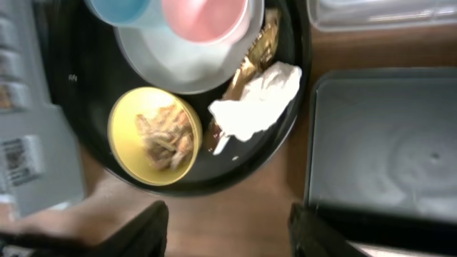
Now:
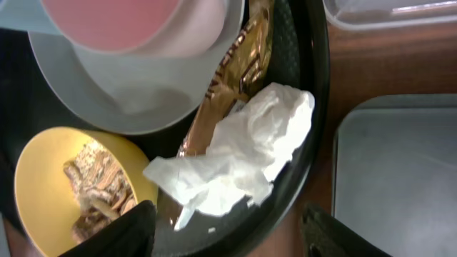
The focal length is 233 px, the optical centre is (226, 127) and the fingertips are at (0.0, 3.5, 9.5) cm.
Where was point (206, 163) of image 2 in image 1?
[241, 103]
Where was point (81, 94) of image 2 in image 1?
[149, 68]
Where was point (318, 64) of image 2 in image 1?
[304, 51]
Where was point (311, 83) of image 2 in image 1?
[300, 62]
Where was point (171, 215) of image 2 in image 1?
[211, 145]
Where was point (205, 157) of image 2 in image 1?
[240, 101]
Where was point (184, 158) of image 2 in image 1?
[229, 100]
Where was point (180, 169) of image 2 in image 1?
[228, 107]
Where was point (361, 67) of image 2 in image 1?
[330, 53]
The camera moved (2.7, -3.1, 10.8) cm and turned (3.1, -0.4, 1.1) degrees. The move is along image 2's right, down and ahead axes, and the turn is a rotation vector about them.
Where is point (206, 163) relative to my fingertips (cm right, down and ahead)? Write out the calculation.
Match in image 1: (241, 103)
Lens distortion: small
With the camera's turn undone = (241, 103) rotated by (-3.1, 0.4, -1.1) degrees = (242, 115)
Shift in y = 115 - 163 = -48 px
Pixels from centre = 115 - 127 = -12 px
Depth = (focal length * move down - pixels from centre * move ahead) / shift = (233 * (-3.1) - (-12) * 10.8) / (-48) = (-722.3 - (-129.6)) / (-48) = -592.7 / (-48) = 12.3 cm
Right of the camera = (x - centre x) * depth / focal length = (206 - 226) * 12.3 / 233 = -1.1 cm
Down from the camera = (y - centre y) * depth / focal length = (163 - 127) * 12.3 / 233 = 1.9 cm
Offset = (right, down, depth) - fingertips = (-1.1, 1.9, 12.3) - (0.0, 3.5, 9.5) = (-1.1, -1.6, 2.8) cm
Between the fingers? no
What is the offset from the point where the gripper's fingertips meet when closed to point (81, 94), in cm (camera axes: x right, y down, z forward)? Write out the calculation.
Match in image 1: (149, 68)
Lens distortion: small
With the camera's turn undone = (149, 68) rotated by (-3.1, 0.4, -1.1) degrees = (151, 83)
Shift in x = 151 - 81 = 70 px
Pixels from centre = 151 - 226 = -75 px
Depth = (focal length * move right - pixels from centre * move ahead) / shift = (233 * 2.7 - (-75) * 10.8) / 70 = (629.1 - (-810)) / 70 = 1439.1 / 70 = 20.6 cm
Right of the camera ~ -13.0 cm
Down from the camera ~ -3.0 cm
Offset = (right, down, depth) - fingertips = (-13.0, -3.0, 20.6) - (0.0, 3.5, 9.5) = (-13.0, -6.5, 11.1) cm
Between the fingers? no
